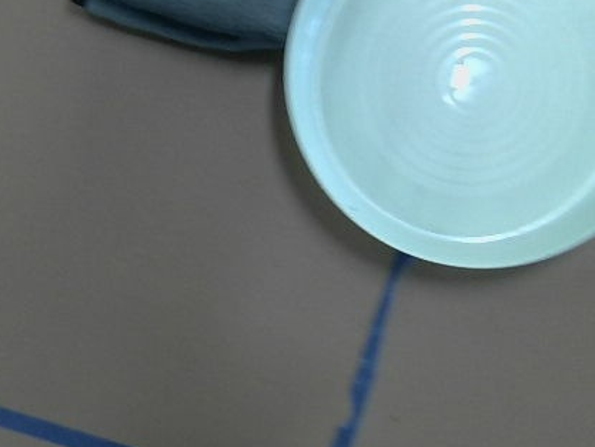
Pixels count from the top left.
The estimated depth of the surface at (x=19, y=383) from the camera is 12.6 inches.
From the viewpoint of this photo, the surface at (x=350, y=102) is 13.1 inches away.
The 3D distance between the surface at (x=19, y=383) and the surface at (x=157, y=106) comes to 6.1 inches.
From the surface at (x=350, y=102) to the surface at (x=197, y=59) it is 3.1 inches.
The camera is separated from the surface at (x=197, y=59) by 13.2 inches.
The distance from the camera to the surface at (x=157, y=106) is 13.1 inches.
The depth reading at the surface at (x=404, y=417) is 12.8 inches.
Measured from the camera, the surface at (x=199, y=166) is 13.1 inches away.
